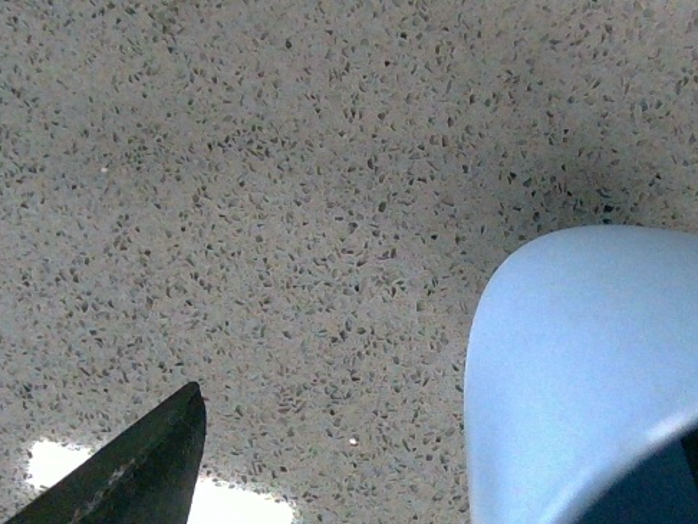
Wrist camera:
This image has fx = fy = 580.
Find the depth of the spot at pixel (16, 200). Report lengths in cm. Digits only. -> 20
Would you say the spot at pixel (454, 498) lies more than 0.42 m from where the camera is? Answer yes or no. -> no
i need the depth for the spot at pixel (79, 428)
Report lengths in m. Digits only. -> 0.20
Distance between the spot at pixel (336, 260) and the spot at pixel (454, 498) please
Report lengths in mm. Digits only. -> 81
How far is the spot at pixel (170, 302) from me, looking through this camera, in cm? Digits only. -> 19
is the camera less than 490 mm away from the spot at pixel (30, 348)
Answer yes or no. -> yes
